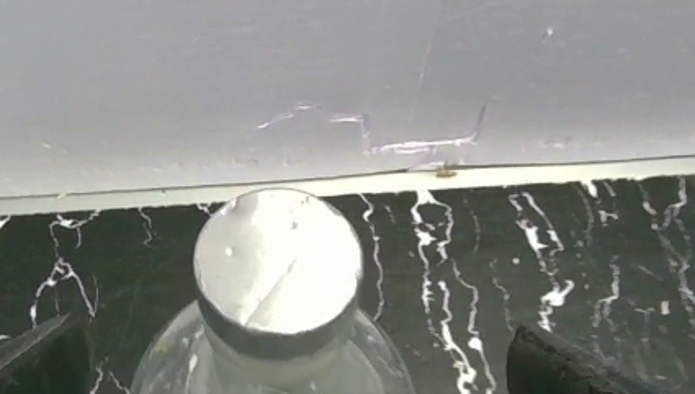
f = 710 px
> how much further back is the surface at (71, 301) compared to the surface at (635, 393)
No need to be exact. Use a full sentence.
The surface at (71, 301) is farther from the camera than the surface at (635, 393) by 27 cm.
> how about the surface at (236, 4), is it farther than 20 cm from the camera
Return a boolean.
True
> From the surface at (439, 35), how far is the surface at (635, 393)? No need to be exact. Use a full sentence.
Measured point to point, the surface at (439, 35) and the surface at (635, 393) are 30 cm apart.
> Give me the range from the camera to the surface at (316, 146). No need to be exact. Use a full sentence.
The depth of the surface at (316, 146) is 42 cm.
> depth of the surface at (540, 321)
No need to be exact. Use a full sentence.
In this image, the depth of the surface at (540, 321) is roughly 39 cm.
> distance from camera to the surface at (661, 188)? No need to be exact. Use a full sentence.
Measured from the camera, the surface at (661, 188) is 45 cm away.
